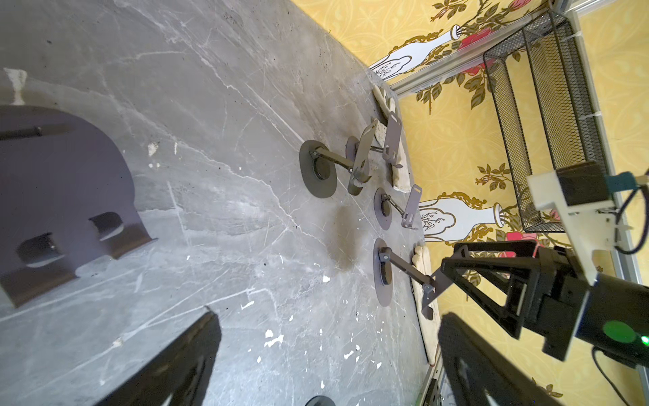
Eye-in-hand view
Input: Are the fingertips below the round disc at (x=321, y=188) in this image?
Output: Yes.
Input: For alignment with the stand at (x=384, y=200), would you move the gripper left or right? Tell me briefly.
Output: Confirmed: right.
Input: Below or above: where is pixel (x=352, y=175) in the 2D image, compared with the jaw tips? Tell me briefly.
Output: In the 2D image, pixel (x=352, y=175) is above the jaw tips.
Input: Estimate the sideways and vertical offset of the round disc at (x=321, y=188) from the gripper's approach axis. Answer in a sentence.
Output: Shift 0.6 cm left and 5.2 cm down.
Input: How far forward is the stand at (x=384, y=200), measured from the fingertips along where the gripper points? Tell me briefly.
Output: Around 37.3 cm forward.
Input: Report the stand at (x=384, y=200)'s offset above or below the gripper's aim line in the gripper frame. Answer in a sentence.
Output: Move the gripper 14.1 cm down.
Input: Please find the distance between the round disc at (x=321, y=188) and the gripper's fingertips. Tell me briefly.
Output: Around 24.7 cm to the round disc at (x=321, y=188).
